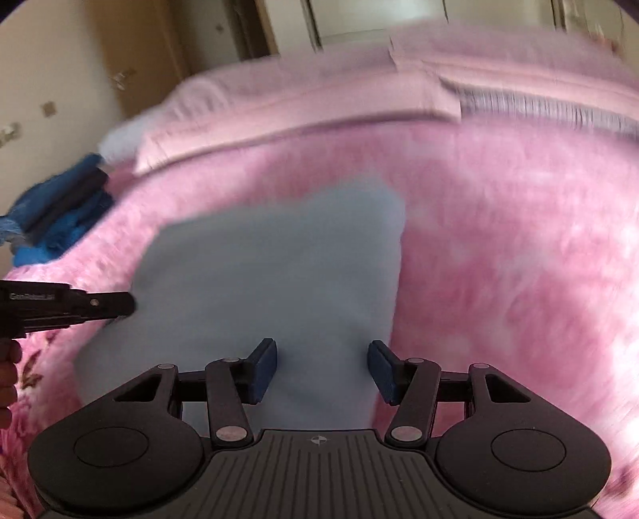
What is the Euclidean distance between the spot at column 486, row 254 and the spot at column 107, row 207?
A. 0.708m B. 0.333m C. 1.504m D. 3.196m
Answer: A
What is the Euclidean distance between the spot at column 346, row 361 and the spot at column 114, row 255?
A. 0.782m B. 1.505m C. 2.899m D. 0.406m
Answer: D
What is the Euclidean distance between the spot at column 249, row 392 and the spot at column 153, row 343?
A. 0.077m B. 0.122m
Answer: B
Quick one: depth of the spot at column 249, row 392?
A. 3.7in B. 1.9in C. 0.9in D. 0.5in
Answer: A
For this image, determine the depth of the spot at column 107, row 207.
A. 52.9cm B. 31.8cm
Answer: A
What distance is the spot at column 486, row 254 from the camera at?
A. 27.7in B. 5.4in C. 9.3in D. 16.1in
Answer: C
